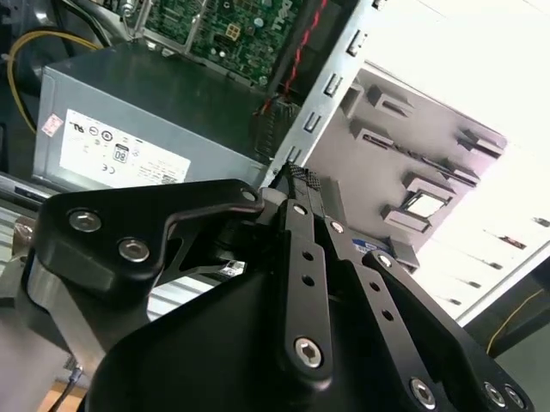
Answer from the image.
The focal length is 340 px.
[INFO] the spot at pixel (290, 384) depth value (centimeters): 6.1
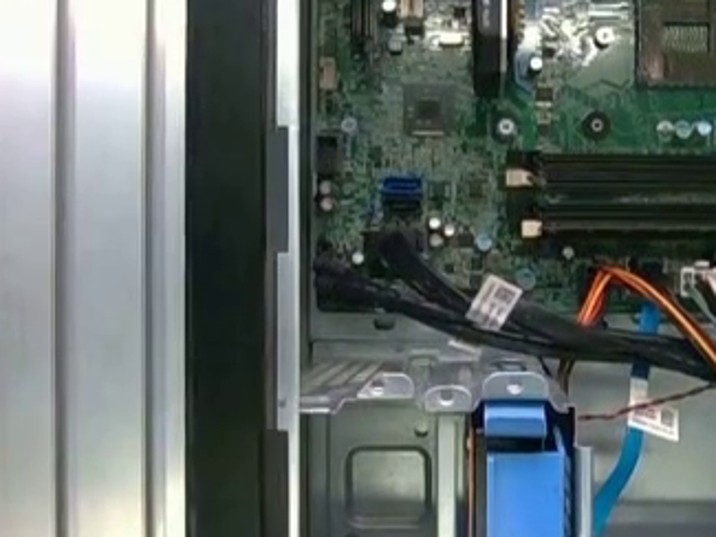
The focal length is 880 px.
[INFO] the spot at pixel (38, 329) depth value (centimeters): 41.1
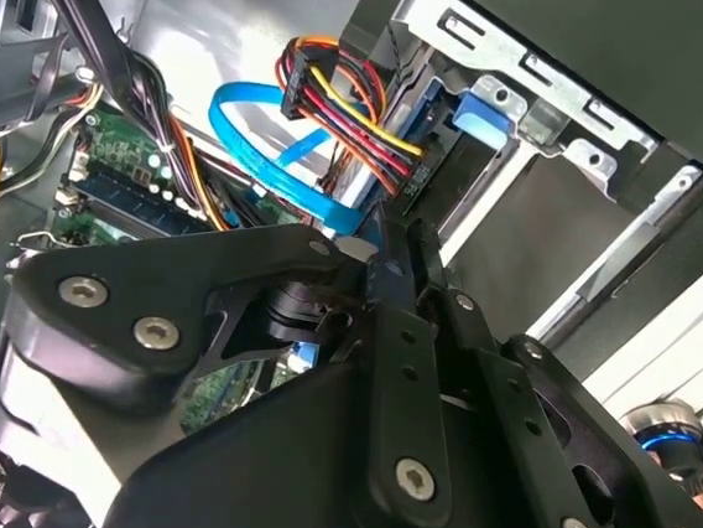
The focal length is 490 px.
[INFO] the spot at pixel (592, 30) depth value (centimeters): 11.9
